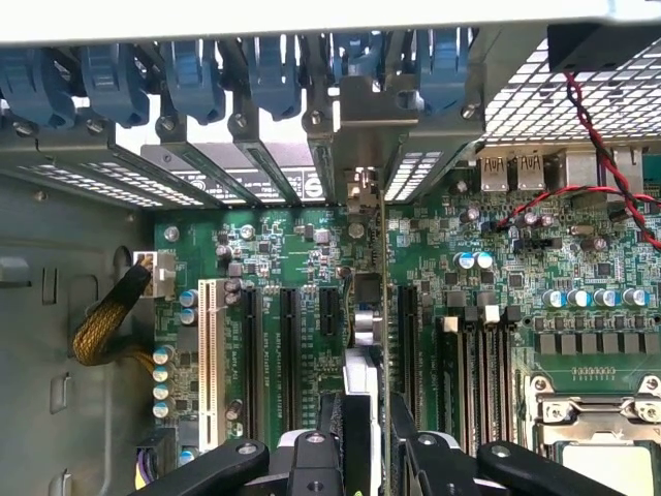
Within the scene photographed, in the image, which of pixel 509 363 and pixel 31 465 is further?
pixel 509 363

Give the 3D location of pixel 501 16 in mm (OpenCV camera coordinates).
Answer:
(29, -40, 67)

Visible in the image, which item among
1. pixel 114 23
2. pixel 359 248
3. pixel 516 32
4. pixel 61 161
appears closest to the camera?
pixel 114 23

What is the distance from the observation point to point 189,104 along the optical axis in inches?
3.96

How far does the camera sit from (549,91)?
0.130 m

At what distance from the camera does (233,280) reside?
0.215 meters

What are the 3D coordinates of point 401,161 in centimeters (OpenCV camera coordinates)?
(2.3, -2.9, 13.1)

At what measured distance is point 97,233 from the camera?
0.185 metres

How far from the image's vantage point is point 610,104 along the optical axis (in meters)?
0.140

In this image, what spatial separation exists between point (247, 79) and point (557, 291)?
0.601ft

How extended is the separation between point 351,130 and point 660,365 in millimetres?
212

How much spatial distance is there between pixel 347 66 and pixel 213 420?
17.7cm

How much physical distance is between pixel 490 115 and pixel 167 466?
221mm

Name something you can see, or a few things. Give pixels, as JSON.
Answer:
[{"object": "gpu", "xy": [367, 309]}]

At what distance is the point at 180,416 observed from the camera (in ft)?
0.705

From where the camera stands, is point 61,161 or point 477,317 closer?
point 61,161

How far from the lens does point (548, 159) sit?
0.654ft

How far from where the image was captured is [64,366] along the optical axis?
162mm
